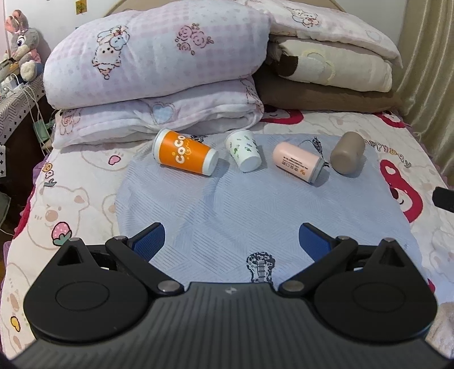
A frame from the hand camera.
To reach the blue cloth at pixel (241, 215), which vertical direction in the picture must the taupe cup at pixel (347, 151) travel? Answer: Down
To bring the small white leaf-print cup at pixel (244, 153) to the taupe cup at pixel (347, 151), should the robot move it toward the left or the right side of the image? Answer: Right
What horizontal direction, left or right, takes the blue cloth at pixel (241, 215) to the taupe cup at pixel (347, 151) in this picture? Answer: Right
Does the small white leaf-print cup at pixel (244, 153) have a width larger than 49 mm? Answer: Yes
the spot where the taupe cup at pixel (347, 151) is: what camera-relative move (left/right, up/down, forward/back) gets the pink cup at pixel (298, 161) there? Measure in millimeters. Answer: 129 mm right, then 26 mm up, then 0 mm back
